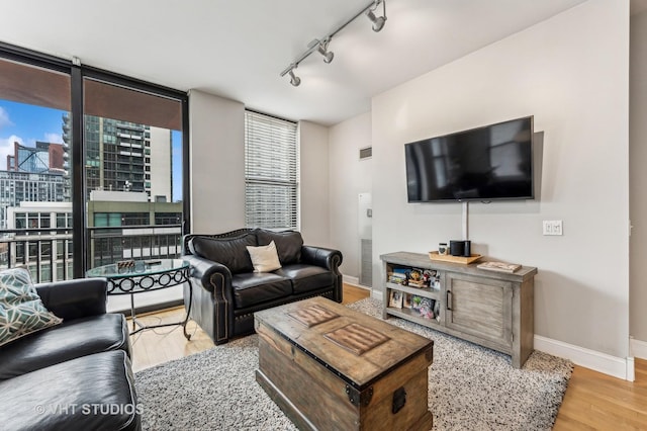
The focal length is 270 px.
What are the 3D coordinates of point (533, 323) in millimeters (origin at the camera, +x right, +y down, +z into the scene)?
(1744, 895, 2254)

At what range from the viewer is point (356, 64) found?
2.79m

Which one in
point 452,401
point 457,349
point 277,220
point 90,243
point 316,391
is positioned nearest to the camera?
point 316,391

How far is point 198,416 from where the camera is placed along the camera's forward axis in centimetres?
154

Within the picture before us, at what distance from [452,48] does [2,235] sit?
15.1 ft

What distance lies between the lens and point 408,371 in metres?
1.27

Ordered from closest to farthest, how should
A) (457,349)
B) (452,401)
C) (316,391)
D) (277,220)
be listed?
(316,391)
(452,401)
(457,349)
(277,220)

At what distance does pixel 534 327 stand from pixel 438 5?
8.73 feet

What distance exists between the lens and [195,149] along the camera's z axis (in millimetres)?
3395

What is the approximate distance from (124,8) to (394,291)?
3.38 metres

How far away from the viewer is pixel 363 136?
417 centimetres

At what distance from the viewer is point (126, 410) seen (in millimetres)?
973

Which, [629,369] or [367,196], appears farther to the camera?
[367,196]

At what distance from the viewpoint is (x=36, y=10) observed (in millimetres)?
2020

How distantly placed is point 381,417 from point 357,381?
272 millimetres

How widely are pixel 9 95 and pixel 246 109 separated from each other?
2351mm

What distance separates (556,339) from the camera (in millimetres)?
2176

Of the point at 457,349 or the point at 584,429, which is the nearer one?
the point at 584,429

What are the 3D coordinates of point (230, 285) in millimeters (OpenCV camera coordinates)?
(-829, 630, 2430)

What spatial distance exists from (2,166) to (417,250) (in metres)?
4.18

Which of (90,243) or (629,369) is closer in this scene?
(629,369)

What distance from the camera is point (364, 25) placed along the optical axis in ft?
7.29

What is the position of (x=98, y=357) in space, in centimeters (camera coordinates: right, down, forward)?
(-107, 68, 129)
